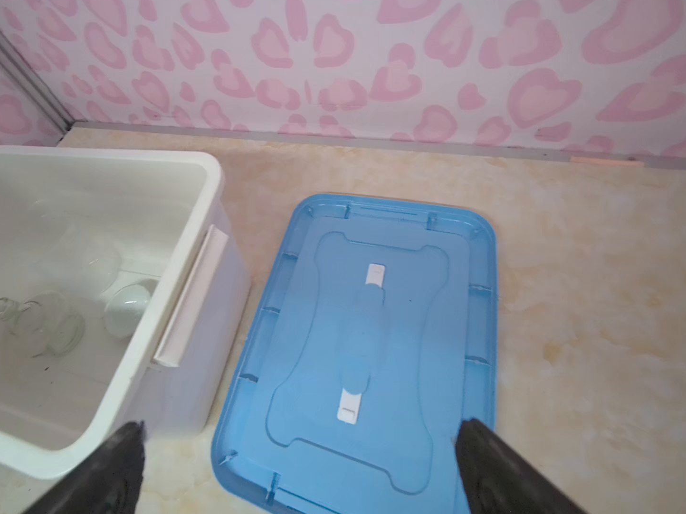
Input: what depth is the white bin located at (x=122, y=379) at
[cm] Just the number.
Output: 17.6
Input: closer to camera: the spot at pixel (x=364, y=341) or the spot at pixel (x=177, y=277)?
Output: spot at pixel (x=177, y=277)
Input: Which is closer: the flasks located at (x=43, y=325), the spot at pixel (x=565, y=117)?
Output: flasks located at (x=43, y=325)
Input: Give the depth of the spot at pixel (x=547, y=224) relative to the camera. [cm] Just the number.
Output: 40.7
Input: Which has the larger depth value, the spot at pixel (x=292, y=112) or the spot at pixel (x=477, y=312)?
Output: spot at pixel (x=292, y=112)
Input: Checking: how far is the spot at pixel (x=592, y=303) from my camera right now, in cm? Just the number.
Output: 36.0
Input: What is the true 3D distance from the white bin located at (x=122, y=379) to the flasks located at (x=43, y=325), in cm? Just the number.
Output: 26.9
